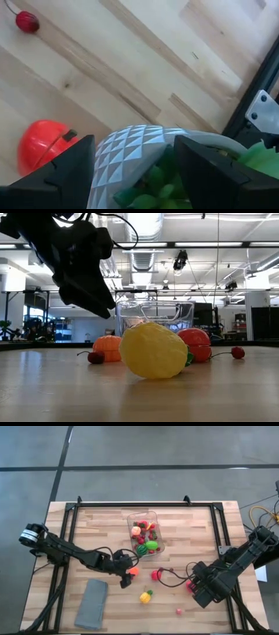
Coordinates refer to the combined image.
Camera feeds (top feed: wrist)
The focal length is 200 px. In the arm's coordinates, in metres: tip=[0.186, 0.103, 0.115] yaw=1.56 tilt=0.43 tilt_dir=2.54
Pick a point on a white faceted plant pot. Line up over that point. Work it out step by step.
White faceted plant pot: at (128, 153)
Where the gripper would land: (102, 125)
Gap right in the image ≈ 0.000 m
Gap up in the image ≈ -0.010 m
Image right, in the arm's axes = (cos(yaw), sin(yaw)) = (cos(1.56), sin(1.56)) = (0.011, 1.000)
Image up, in the arm's axes = (-sin(yaw), cos(yaw)) = (-1.000, 0.011)
Move = gap right * image right + gap up * image up = 0.000 * (0.011, 1.000) + (-0.010) * (-1.000, 0.011) = (0.010, 0.000) m
New position = tip + move = (0.186, 0.103) + (0.010, 0.000) = (0.196, 0.103) m
Length of the move = sqrt(0.010^2 + 0.000^2) = 0.010 m
Already lined up (within 0.02 m)? 0.010 < 0.02, so yes
